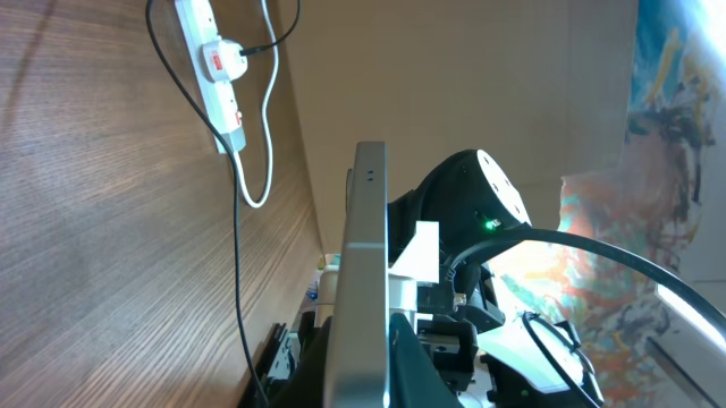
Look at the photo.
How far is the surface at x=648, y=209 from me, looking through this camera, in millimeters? 2322 millimeters, roughly.
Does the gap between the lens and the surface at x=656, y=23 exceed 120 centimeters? Yes.
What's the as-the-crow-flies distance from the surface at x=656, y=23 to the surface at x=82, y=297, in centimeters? My estimate is 273 centimeters.
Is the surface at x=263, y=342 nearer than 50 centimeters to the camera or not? No.
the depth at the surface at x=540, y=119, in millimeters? It's 863 millimeters away.
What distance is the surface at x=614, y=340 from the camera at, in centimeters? Roughly 261 centimeters from the viewpoint.
